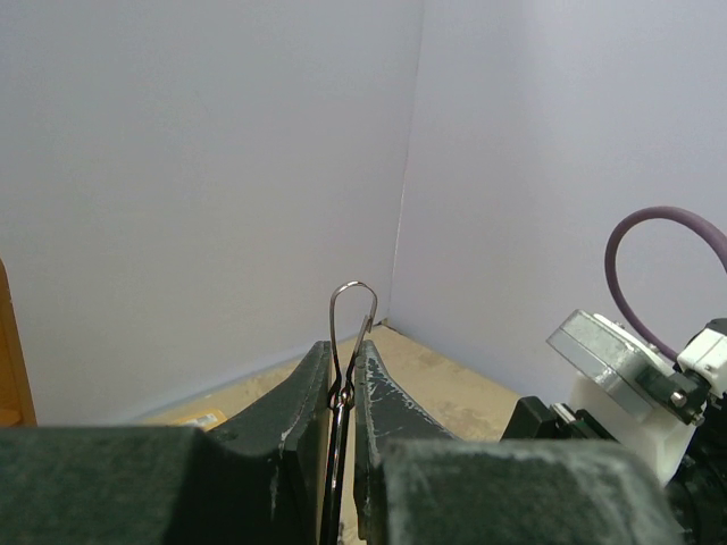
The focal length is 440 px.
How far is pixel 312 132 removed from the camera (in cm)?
72.2

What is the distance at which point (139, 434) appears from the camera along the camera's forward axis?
0.04 metres

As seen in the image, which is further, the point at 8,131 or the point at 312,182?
the point at 312,182

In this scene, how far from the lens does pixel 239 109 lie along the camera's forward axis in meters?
0.62

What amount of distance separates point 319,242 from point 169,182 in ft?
0.94

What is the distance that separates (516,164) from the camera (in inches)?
29.05

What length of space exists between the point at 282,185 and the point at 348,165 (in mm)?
145

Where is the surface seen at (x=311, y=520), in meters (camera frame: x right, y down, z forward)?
(-0.009, 0.039, 0.070)

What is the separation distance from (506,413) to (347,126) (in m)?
0.55

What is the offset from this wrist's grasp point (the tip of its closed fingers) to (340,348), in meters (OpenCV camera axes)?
(-0.049, 0.115, 0.718)

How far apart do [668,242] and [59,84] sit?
2.533 feet

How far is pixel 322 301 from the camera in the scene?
0.85 metres

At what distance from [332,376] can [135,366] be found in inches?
24.04

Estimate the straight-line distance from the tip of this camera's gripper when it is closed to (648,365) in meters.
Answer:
0.13

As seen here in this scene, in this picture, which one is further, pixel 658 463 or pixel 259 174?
pixel 259 174

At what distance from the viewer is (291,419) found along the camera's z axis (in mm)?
82

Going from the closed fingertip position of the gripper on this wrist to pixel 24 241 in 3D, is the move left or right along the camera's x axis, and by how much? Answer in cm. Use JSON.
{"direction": "left", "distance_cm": 37.9}

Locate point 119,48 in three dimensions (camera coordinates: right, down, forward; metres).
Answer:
(-0.286, -0.261, 0.500)

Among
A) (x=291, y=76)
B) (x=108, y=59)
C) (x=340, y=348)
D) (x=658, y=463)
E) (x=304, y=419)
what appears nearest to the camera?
(x=304, y=419)

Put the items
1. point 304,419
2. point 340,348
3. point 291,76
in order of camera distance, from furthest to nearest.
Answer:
point 340,348, point 291,76, point 304,419

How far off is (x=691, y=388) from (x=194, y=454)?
195mm

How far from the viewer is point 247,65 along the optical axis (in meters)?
0.61

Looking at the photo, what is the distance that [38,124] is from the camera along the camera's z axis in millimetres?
468

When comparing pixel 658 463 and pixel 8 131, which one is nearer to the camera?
pixel 658 463

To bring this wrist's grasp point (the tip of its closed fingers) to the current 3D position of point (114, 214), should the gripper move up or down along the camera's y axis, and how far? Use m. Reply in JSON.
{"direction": "up", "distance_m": 0.103}

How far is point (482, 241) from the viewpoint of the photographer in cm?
81.1

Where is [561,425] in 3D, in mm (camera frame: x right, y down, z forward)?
(99, 77, 226)
